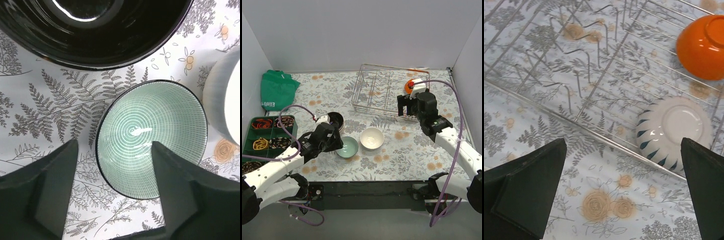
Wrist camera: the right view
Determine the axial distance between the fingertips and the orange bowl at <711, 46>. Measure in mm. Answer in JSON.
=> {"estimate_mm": 202}
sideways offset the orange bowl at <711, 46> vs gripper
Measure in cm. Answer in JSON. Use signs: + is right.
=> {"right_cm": 13.2}
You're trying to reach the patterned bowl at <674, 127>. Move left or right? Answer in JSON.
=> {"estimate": "right"}
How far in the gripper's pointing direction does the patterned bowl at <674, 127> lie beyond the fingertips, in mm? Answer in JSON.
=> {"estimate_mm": 79}
